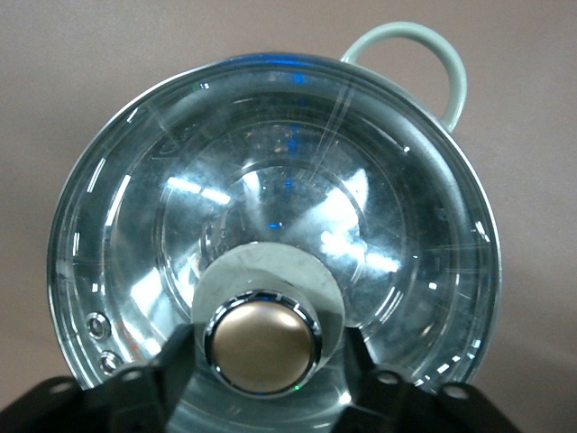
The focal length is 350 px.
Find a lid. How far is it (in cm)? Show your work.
Position in the image: (251, 151)
Endpoints: (54, 219), (494, 223)
Size in pixels = sqrt((494 - 54)**2 + (223 - 219)**2) = 440 px
Actual size ~ 22.4 cm
Distance from the camera = focal length * actual size / size in pixels = 350 * 22.4 / 440 = 17.8 cm
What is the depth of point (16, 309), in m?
0.338
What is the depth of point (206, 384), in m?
0.179
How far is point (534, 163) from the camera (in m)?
0.304
